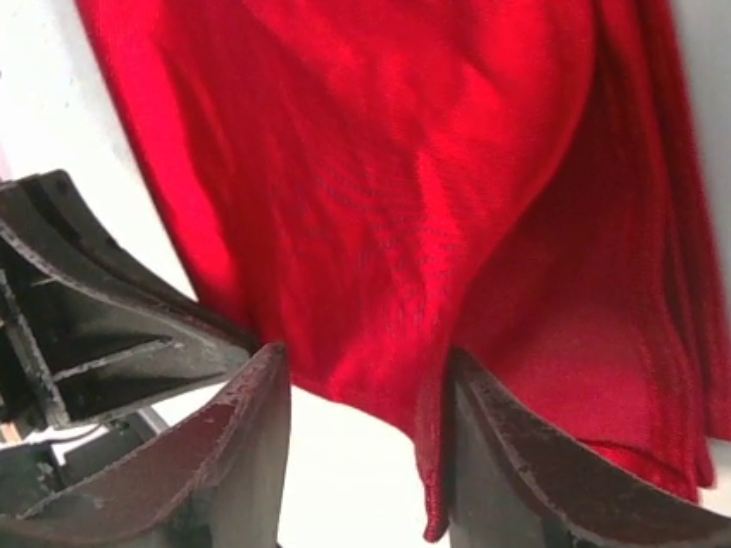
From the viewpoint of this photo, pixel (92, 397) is 30.7 cm away.
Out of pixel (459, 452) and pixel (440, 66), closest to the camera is pixel (459, 452).
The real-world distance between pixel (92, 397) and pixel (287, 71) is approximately 17.2 cm.
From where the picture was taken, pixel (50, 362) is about 29.6 cm away.
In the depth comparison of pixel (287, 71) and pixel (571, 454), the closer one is pixel (571, 454).
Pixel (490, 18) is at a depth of 13.7 cm.
